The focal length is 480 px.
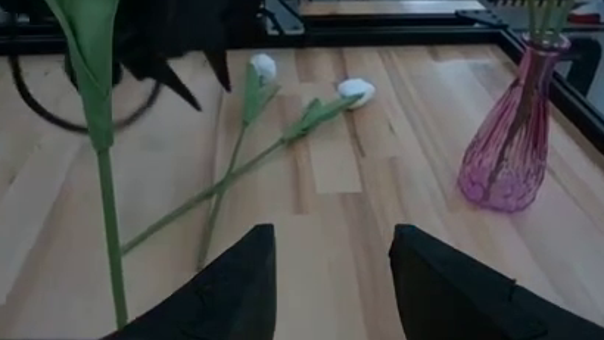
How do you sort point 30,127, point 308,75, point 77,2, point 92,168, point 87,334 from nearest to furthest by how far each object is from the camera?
point 77,2 < point 87,334 < point 92,168 < point 30,127 < point 308,75

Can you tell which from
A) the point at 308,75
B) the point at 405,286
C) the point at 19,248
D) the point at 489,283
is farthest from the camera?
the point at 308,75

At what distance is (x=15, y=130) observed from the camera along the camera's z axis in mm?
492

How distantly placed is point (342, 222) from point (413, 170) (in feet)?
0.332

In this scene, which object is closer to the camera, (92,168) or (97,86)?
(97,86)

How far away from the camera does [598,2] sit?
2913 millimetres

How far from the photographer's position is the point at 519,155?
390 mm

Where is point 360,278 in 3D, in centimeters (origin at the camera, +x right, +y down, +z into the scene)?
(4.2, 8.0, 35.4)

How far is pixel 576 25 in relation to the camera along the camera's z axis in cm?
285.5

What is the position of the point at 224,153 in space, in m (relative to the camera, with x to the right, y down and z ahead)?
(-0.076, -0.016, 0.468)

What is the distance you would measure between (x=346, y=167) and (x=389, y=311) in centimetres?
16.1

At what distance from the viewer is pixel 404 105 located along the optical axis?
0.547 meters

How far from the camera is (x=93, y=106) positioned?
15.9cm

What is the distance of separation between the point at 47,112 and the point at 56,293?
0.841ft

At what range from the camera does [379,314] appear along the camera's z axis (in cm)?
33.1

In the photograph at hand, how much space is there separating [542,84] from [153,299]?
1.076 ft

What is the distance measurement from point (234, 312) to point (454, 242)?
0.347 metres

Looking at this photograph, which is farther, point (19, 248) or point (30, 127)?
point (30, 127)

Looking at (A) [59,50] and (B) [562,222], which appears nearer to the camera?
(B) [562,222]

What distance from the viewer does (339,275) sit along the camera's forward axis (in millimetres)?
356

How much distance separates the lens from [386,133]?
50.4 cm

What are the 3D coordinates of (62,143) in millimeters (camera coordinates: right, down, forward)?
(-242, -27, 477)

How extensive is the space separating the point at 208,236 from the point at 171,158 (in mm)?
114
